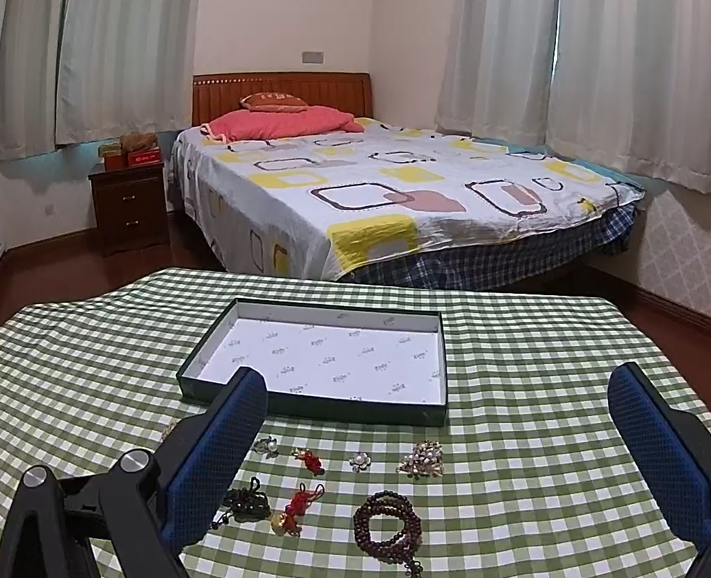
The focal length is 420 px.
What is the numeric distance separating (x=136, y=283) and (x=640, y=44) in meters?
1.92

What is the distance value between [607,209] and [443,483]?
140.7cm

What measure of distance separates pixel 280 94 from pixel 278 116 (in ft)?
0.74

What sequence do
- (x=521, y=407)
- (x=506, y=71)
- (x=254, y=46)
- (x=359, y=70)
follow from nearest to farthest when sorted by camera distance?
(x=521, y=407) → (x=506, y=71) → (x=254, y=46) → (x=359, y=70)

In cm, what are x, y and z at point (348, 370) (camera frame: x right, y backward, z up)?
(-1.2, -56.3, -10.9)

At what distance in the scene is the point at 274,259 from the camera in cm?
108.8

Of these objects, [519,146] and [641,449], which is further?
[519,146]

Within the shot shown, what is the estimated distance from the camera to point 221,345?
0.61 metres

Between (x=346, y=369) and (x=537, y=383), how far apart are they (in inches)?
10.10

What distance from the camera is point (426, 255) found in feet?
3.17

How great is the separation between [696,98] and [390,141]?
148.5 centimetres

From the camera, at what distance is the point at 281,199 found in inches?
40.61

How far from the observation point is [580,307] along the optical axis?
0.72 meters

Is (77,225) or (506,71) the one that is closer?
(506,71)

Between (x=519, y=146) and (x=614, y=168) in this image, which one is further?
(x=519, y=146)

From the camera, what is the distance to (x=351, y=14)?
2.72 m

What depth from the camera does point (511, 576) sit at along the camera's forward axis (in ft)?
0.92

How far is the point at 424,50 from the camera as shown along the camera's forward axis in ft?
8.01

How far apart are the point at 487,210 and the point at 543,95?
110.1cm

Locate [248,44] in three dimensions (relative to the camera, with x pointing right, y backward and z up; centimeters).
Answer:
(-80.7, -246.3, 161.2)

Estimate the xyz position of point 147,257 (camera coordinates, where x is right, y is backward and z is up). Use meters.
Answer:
(-1.185, -2.165, 0.152)

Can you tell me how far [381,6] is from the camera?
2682 millimetres

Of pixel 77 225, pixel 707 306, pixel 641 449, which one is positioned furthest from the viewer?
pixel 77 225
